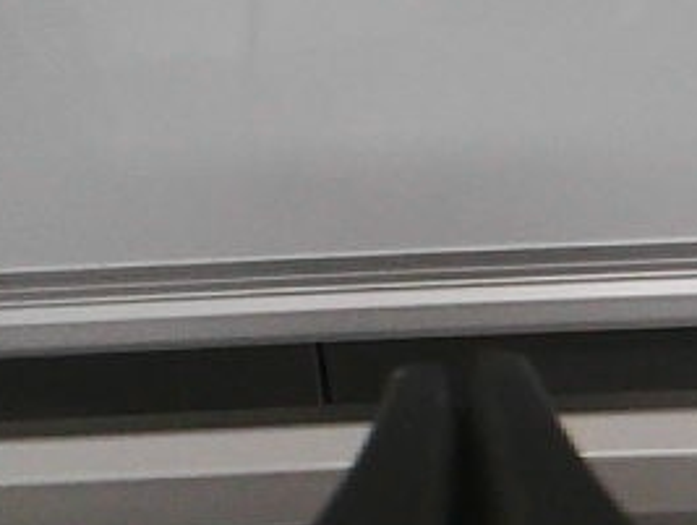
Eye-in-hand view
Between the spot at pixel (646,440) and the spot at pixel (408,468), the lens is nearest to the spot at pixel (408,468).
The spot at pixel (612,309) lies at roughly 27.8 centimetres from the camera.
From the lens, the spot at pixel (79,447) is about 31.4 centimetres away.
